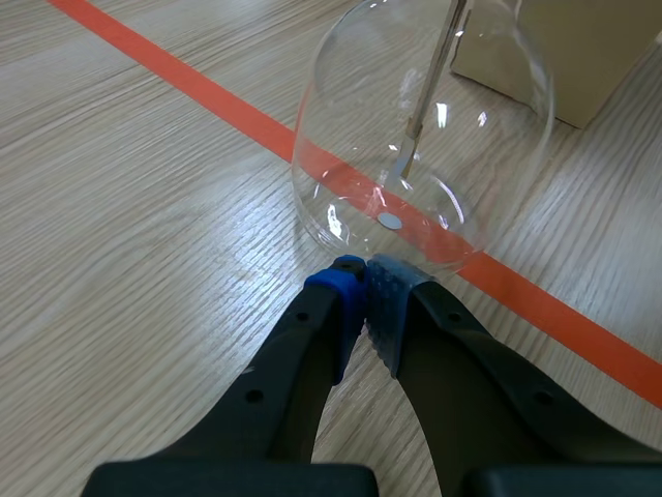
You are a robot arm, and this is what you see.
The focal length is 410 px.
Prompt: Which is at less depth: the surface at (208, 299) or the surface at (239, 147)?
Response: The surface at (208, 299)

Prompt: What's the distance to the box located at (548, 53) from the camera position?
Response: Around 9.4 in

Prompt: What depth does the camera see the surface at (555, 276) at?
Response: Around 7.4 in

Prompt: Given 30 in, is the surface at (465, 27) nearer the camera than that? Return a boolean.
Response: True

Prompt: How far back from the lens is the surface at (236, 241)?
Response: Around 7.2 in

